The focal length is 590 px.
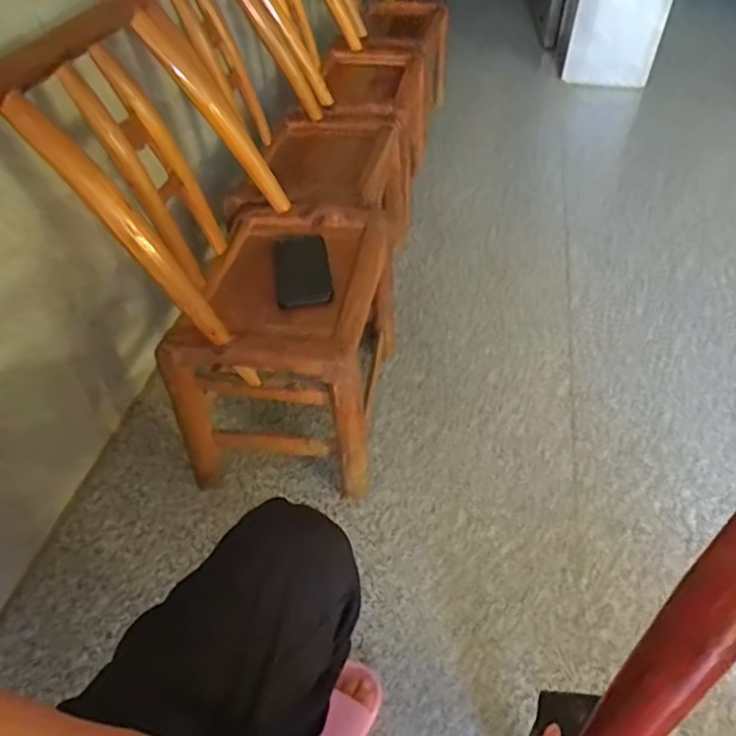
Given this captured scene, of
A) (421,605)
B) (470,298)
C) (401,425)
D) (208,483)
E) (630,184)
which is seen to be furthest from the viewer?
(630,184)

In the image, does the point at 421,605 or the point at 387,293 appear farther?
the point at 387,293

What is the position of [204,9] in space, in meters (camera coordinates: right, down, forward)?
(-0.263, -0.576, 0.949)

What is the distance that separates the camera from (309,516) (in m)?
0.482

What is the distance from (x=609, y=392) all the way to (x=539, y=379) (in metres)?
0.124

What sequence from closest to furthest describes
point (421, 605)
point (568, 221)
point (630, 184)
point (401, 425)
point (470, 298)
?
point (421, 605) < point (401, 425) < point (470, 298) < point (568, 221) < point (630, 184)

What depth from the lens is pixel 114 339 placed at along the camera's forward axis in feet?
3.130

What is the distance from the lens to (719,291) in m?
1.305

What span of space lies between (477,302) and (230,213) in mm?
531

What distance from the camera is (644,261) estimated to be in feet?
4.473

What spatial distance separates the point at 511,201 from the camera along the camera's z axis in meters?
1.512

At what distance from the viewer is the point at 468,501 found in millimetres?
936

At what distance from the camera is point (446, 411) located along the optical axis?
1052 mm

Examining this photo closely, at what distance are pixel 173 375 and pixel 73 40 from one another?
15.74 inches

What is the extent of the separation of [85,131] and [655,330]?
1059 mm

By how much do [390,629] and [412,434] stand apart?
0.327m

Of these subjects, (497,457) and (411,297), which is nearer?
(497,457)

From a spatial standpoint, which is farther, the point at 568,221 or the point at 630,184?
the point at 630,184

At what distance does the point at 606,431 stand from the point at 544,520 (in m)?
0.229

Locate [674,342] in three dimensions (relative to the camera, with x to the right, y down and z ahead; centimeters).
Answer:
(59.6, -5.0, 117.0)

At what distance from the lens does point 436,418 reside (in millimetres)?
1042

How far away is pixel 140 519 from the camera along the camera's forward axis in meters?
0.887

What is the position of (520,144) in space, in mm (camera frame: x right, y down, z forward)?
(441, -646, 1728)
